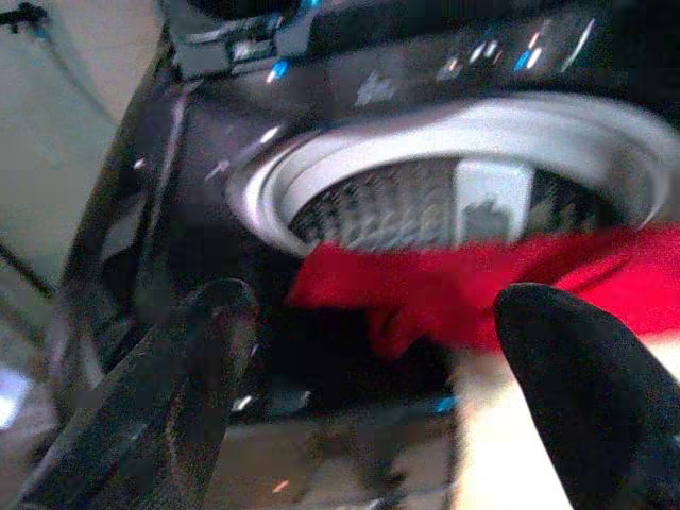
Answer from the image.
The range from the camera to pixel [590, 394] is 6.7 cm.
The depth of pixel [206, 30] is 40.5 cm.
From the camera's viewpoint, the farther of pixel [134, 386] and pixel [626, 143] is pixel [626, 143].
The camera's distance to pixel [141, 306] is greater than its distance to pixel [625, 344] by 15.9 cm.
